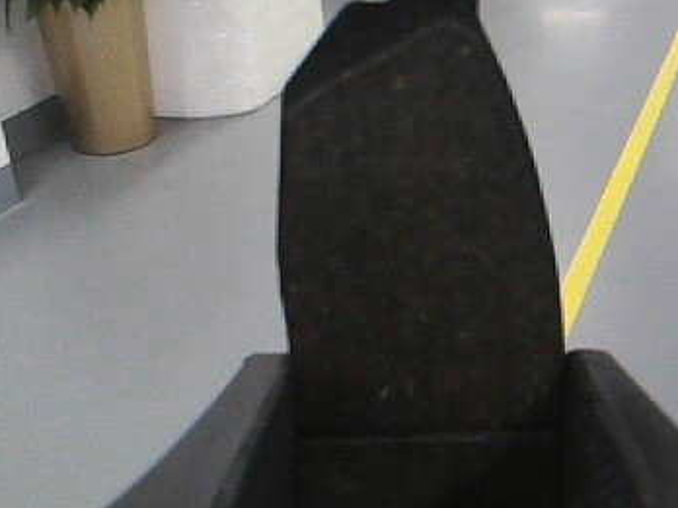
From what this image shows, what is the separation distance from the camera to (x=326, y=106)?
0.396 feet

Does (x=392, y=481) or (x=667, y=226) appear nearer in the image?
(x=392, y=481)

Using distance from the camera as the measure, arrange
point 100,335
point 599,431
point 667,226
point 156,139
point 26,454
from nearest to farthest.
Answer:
point 599,431 → point 26,454 → point 100,335 → point 667,226 → point 156,139

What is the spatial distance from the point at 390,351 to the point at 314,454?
0.016 metres

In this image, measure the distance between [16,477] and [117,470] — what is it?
167mm

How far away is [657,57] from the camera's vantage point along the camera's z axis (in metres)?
3.174

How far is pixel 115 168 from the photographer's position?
276.1cm

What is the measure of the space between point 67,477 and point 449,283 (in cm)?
166.7

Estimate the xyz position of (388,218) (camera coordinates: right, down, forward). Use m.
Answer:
(0.006, -0.004, 0.123)

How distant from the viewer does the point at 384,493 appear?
12.2 cm

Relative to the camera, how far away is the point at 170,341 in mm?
1991

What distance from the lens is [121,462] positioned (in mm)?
1693

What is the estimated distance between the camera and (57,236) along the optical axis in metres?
2.442

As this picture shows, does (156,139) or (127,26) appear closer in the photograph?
(127,26)

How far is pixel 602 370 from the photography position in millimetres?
117

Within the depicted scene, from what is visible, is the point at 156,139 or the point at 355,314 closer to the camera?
the point at 355,314

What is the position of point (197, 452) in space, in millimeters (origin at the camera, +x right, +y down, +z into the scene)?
(-14, 20, 103)

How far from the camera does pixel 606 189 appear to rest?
2374mm

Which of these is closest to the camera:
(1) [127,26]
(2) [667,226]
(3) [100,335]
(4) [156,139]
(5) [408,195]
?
(5) [408,195]

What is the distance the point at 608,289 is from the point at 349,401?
194.7 cm

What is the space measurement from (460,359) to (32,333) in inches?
81.04

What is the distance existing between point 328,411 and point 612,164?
2.486m

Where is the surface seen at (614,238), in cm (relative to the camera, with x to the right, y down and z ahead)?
(63.1, -3.4, 216.6)
